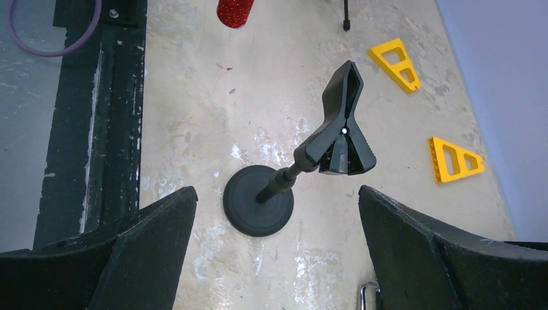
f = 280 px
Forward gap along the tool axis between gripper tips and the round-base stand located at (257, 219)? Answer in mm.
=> 137
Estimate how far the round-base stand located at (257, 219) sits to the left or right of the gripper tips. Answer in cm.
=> 3.0 to the left
